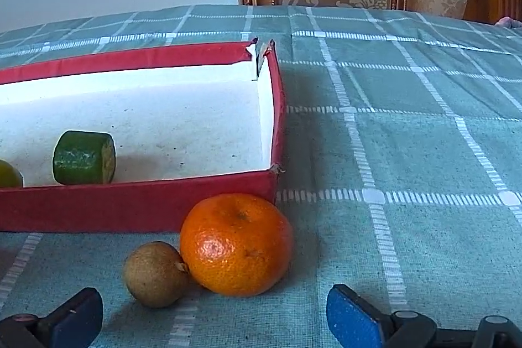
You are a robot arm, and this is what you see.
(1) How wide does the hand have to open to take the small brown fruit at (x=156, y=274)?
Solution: 2.4 centimeters
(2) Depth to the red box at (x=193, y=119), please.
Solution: 28.5 centimeters
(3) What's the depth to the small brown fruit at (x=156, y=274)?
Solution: 15.2 centimeters
